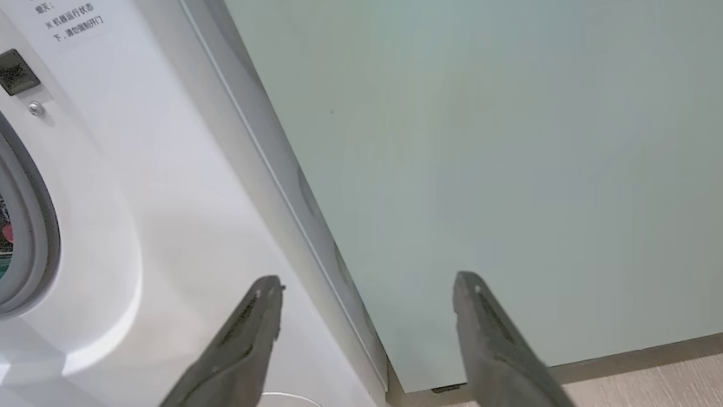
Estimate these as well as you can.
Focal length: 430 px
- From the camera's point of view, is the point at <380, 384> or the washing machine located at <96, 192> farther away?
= point at <380, 384>
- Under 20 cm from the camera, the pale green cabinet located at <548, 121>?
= nope
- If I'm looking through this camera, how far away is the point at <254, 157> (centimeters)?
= 27
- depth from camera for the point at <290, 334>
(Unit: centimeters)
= 37
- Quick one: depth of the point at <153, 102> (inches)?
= 9
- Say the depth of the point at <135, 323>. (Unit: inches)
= 14
